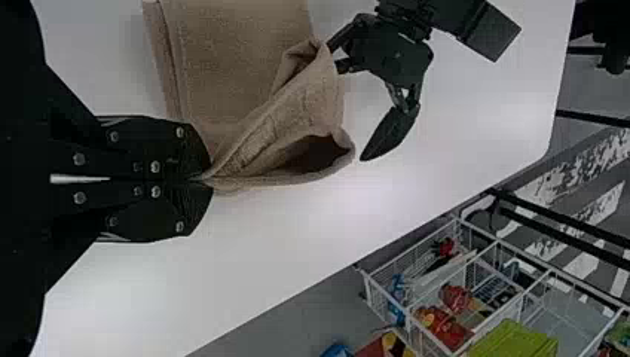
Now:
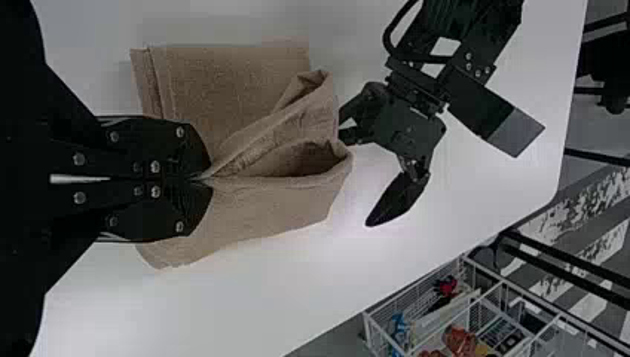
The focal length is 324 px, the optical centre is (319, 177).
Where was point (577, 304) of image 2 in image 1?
[570, 263]
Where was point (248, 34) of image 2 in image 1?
out of view
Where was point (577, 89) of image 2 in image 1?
[575, 48]
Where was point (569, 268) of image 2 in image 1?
[564, 229]
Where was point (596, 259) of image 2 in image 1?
[590, 221]
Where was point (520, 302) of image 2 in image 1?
[514, 263]
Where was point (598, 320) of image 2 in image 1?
[590, 277]
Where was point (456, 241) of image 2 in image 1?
[450, 192]
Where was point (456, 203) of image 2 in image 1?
[450, 154]
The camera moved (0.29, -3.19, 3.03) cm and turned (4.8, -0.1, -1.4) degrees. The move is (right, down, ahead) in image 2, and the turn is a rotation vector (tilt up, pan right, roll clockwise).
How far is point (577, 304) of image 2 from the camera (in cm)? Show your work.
Same point in image 1: (570, 263)
Lens distortion: small
Without the rotation = (570, 263) rotated by (-4.8, 0.1, 1.4) degrees = (575, 299)
Disparity in y = 299 - 304 = -5 px, too small to triangulate
Depth ≈ 339.2 cm
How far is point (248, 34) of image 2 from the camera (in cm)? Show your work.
Same point in image 1: out of view, so can't triangulate
Depth ≈ 32.8 cm
